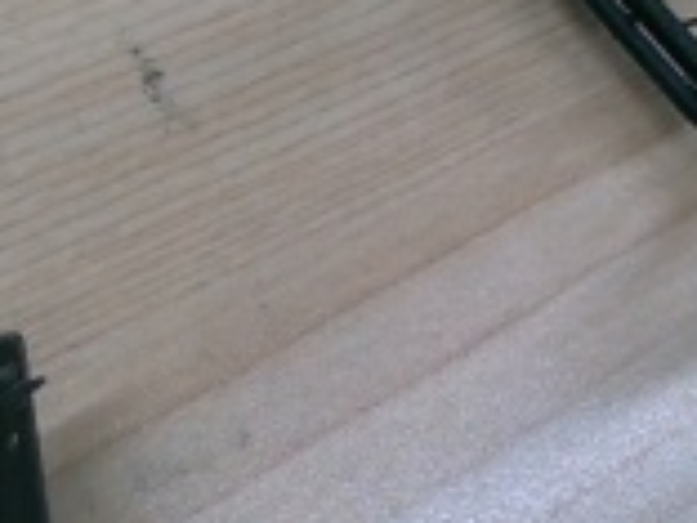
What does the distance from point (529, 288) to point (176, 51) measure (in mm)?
56

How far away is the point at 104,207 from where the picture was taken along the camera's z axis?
0.118 m

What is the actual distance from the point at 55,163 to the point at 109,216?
11mm

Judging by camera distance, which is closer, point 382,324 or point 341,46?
point 382,324

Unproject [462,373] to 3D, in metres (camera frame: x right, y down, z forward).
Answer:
(0.012, 0.012, 0.104)

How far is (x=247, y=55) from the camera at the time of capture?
0.128m

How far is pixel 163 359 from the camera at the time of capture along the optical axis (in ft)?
0.352

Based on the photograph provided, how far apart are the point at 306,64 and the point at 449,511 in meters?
0.061

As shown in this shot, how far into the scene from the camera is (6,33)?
0.132 meters

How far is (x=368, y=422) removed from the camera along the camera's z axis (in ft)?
0.335

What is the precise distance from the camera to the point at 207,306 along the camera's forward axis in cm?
11.0

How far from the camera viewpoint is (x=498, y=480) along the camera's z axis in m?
0.098

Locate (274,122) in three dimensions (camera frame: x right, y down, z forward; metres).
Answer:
(-0.009, -0.017, 0.123)

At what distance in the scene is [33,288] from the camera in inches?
4.44

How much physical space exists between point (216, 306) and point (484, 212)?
3.3cm

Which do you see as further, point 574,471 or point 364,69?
point 364,69

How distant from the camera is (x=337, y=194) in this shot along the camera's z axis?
117 millimetres

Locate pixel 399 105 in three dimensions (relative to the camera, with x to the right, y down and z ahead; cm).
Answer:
(0.7, -1.9, 12.3)

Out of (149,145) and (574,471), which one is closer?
(574,471)

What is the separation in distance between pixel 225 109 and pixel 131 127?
1.2 cm
